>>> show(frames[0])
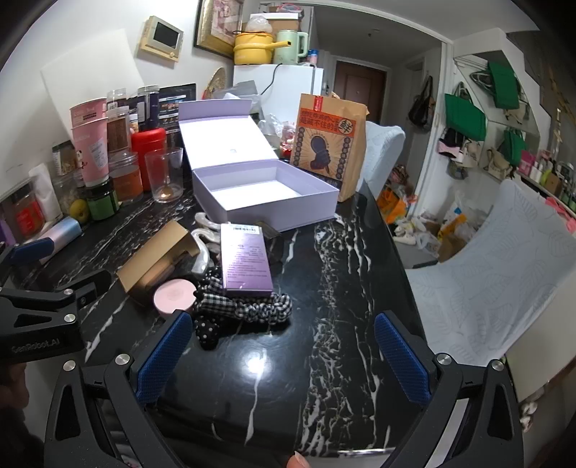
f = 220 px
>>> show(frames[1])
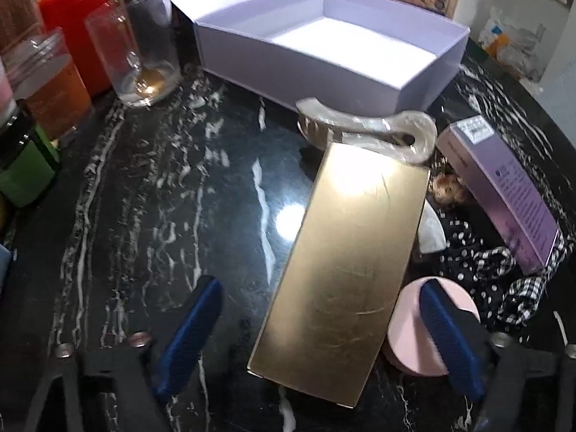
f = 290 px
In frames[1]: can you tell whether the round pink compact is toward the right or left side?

right

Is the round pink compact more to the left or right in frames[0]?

left

